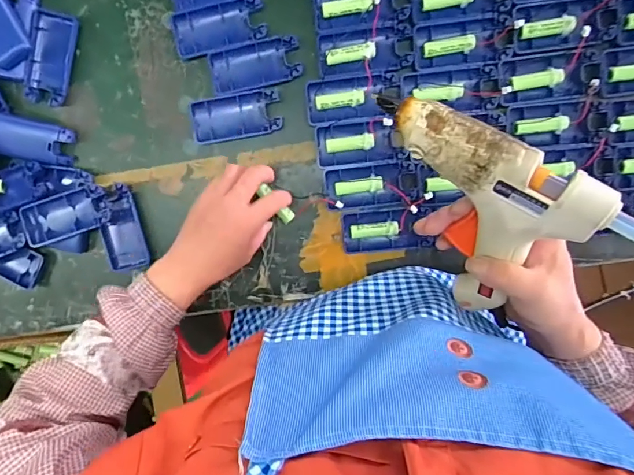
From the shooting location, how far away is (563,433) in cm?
23.4

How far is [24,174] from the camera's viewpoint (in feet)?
1.462

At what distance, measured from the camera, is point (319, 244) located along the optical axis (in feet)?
1.530

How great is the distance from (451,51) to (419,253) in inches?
8.12

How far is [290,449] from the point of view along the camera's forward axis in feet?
0.739

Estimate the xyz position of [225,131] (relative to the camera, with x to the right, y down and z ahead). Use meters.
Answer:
(-0.098, -0.113, 0.450)

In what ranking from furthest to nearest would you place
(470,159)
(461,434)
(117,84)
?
(117,84) → (470,159) → (461,434)

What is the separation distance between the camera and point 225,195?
40.2cm

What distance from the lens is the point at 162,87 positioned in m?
0.450

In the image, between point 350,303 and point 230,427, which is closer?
point 230,427

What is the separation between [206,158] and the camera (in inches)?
18.16

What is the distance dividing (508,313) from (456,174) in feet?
0.438

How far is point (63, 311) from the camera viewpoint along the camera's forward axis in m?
0.483

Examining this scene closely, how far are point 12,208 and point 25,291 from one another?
4.16 inches

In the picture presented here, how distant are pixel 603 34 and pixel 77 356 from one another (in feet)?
1.864

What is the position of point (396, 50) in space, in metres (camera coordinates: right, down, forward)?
(0.079, -0.188, 0.434)

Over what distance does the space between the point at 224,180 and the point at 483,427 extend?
294 mm

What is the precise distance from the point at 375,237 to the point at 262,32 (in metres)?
0.241

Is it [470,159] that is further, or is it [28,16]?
[28,16]

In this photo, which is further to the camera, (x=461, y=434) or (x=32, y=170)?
(x=32, y=170)

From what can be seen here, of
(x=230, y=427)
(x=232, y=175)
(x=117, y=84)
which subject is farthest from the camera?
(x=117, y=84)

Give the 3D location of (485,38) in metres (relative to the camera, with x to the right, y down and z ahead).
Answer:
(0.166, -0.197, 0.433)

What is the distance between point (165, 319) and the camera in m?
0.380
